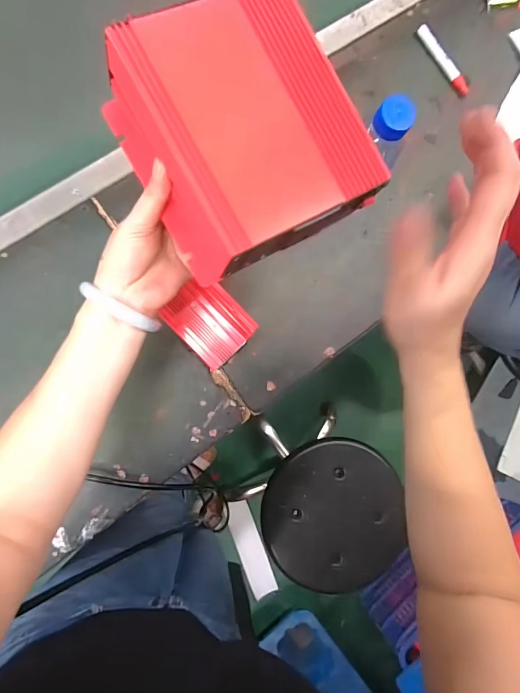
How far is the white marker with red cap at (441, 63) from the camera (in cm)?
64.6
